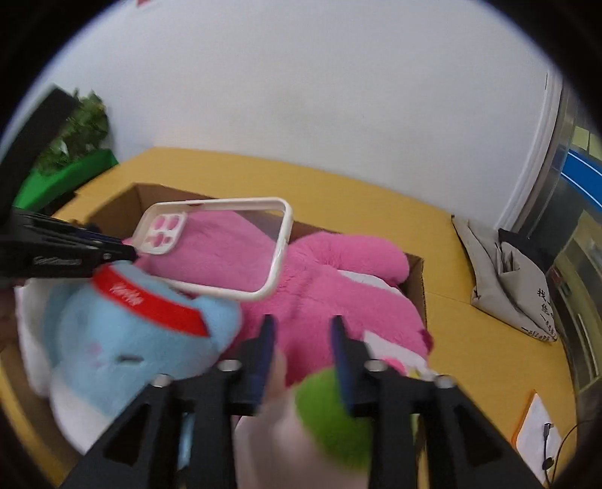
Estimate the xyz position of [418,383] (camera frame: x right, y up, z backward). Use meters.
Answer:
(0.046, -0.048, -0.073)

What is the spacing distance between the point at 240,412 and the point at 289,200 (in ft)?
1.658

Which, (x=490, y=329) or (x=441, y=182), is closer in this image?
(x=490, y=329)

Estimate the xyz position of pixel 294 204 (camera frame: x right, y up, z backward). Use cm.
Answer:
(-1.7, 12.8, -52.4)

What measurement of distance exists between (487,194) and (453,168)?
0.619ft

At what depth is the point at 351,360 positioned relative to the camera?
0.290 feet

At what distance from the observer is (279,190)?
0.566m

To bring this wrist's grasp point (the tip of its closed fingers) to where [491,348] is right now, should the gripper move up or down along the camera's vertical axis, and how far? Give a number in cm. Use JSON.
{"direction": "down", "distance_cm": 12.6}

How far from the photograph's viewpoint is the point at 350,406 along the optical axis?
0.216 ft

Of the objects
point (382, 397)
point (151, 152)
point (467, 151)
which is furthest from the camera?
point (151, 152)

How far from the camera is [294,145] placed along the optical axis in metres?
0.685

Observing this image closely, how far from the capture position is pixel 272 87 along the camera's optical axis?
0.566m

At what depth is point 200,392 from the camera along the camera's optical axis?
0.214 feet

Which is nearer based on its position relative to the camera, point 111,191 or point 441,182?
point 111,191

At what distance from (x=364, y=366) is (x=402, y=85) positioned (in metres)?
0.740

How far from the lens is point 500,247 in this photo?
1.495ft

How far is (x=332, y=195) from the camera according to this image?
0.584 m

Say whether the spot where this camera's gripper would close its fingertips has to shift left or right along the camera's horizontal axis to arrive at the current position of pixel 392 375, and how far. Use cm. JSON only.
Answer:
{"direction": "right", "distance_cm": 3.3}

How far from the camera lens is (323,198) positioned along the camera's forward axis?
0.565 metres

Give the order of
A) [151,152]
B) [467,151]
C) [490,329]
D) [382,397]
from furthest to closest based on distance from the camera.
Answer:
1. [151,152]
2. [467,151]
3. [490,329]
4. [382,397]

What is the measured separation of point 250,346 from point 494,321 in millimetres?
496

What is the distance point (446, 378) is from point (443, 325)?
0.320 metres

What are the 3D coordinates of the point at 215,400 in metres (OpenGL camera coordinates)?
(-0.028, -0.045, -0.061)

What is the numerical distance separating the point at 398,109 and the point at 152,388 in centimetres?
77.3

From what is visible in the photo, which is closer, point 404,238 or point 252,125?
point 404,238

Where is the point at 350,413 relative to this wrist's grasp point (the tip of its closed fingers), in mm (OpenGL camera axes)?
(16, -17, 62)

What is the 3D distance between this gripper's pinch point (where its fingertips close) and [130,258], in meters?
0.129
